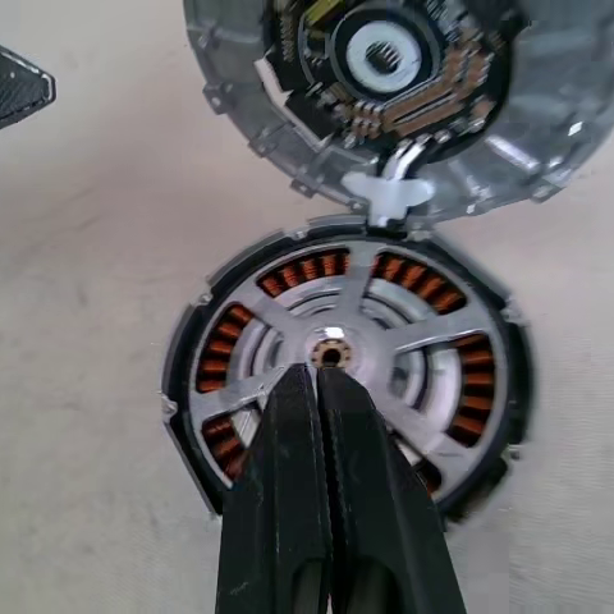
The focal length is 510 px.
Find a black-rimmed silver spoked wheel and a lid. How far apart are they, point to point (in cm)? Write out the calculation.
Black-rimmed silver spoked wheel: at (375, 307), depth ≈ 12.9 cm
Lid: at (512, 88), depth ≈ 9.2 cm
Difference in the image plane ≈ 4.4 cm
Depth difference = 12.9 - 9.2 = 3.7 cm
Straight-line distance = √(difference in the image plane² + depth difference²) = √(4.4² + 3.7²) = 5.7 cm
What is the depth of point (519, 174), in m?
0.10
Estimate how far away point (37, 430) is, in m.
0.17
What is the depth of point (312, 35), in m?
0.11
